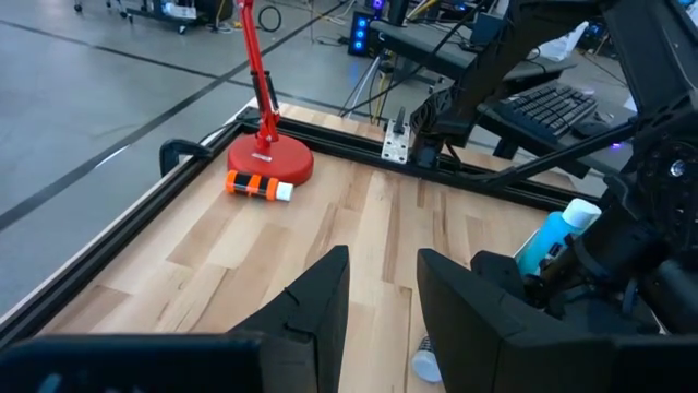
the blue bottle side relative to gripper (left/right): right
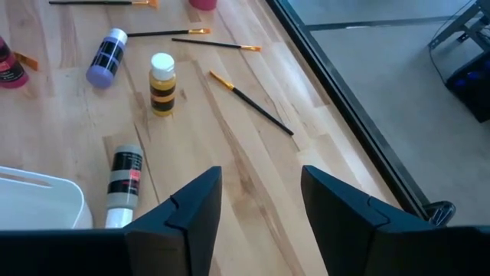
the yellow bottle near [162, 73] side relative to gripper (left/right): left
